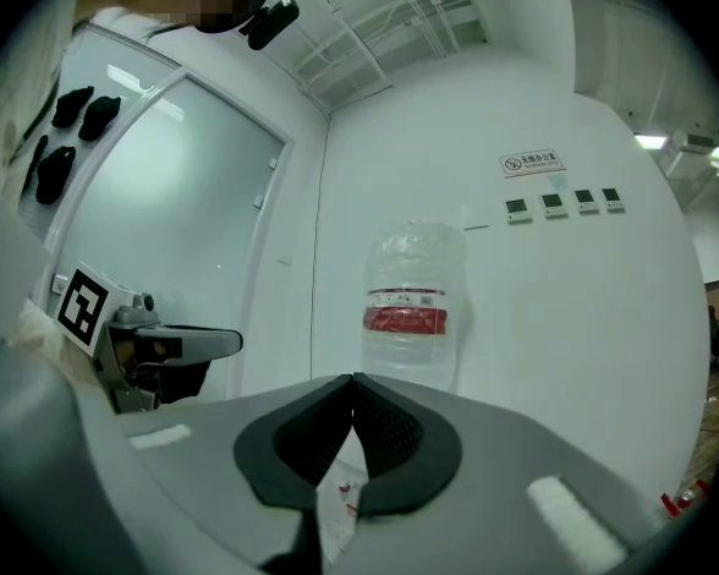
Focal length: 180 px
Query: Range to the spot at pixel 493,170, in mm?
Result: Depth: 571 millimetres.
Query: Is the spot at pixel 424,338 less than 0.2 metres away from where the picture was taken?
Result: No
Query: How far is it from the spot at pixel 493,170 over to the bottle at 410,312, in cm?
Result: They're about 69.2 centimetres apart.
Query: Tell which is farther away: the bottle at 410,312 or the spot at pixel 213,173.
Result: The spot at pixel 213,173 is more distant.
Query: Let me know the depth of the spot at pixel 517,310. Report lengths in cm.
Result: 46.5 centimetres from the camera.
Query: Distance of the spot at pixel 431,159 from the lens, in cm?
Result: It's about 73.8 centimetres away.
